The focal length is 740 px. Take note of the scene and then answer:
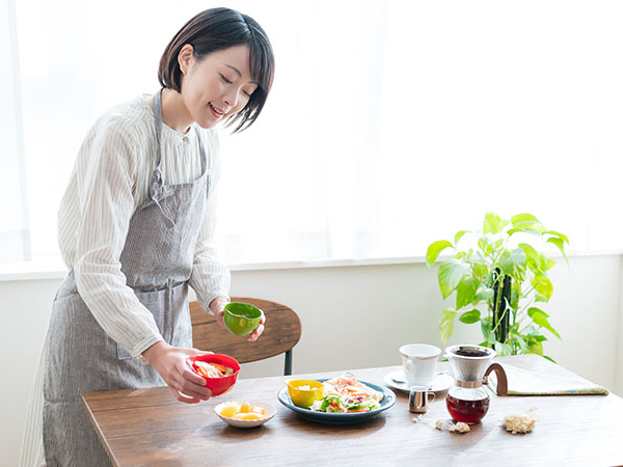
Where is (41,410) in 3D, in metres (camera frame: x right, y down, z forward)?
(-0.65, 0.43, 1.81)

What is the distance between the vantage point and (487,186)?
2.92 metres

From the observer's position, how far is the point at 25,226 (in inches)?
96.3

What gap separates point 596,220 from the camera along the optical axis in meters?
3.08

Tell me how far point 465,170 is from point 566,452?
1610mm

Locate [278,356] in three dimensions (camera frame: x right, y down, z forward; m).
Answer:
(-0.12, 0.46, 2.79)

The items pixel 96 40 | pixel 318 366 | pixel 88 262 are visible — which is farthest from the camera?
pixel 318 366

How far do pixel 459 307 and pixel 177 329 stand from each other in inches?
48.5

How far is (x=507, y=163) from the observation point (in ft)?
9.59

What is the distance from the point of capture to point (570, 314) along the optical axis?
10.3ft

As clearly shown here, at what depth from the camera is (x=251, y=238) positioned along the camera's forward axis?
2.67 m

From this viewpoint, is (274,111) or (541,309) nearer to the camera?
(274,111)

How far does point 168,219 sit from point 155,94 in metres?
0.29

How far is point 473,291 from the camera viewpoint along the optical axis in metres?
2.69

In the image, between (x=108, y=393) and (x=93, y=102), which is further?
(x=93, y=102)

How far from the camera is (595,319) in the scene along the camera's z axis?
3168mm

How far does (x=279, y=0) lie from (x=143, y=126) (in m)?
1.08

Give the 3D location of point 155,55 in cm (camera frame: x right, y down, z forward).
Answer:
(-52, -59, 248)

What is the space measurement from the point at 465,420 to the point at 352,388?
0.26 meters

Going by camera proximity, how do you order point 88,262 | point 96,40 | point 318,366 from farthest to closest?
1. point 318,366
2. point 96,40
3. point 88,262

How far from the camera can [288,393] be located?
5.48 ft

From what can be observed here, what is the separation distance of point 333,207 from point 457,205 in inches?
19.9

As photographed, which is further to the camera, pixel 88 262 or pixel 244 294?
pixel 244 294
